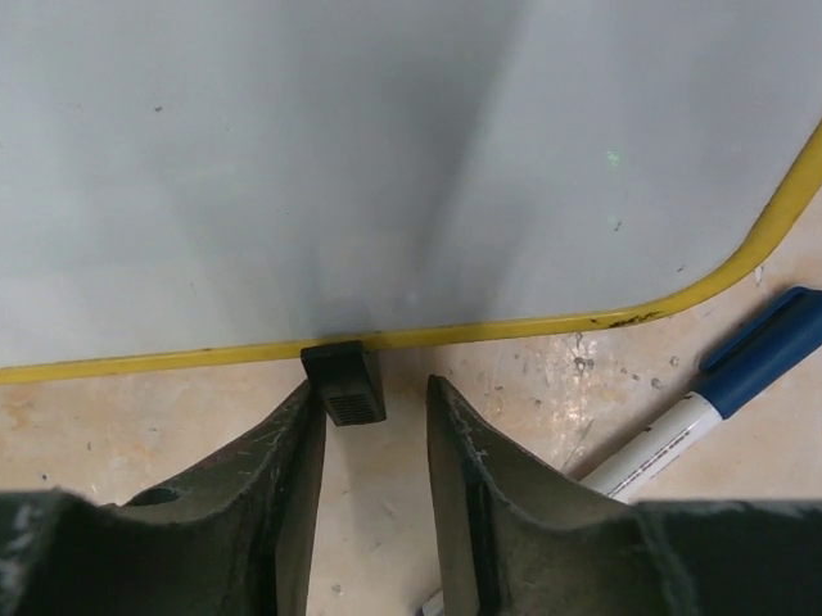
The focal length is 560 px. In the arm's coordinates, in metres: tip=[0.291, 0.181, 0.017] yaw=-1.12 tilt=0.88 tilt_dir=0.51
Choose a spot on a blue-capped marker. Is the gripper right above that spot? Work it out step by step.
Blue-capped marker: pixel (805, 315)
Going straight down, the gripper lands at: (377, 388)
Offset right in the picture ≈ 0.108 m
Offset up in the picture ≈ 0.019 m
Picture right, in the arm's axes = (cos(yaw), sin(yaw)) = (cos(-1.12), sin(-1.12)) = (0.436, -0.900)
Picture up, in the arm's axes = (-sin(yaw), cos(yaw)) = (0.900, 0.436)
Move = offset right × picture right + offset up × picture up = 0.108 × (0.436, -0.900) + 0.019 × (0.900, 0.436) = (0.064, -0.089) m
Target = tip + move = (0.291, 0.181) + (0.064, -0.089) = (0.355, 0.092) m
Length of the move = √(0.064² + (-0.089)²) = 0.110 m
Lined up (within 0.02 m)? 0.110 ≥ 0.02, so no
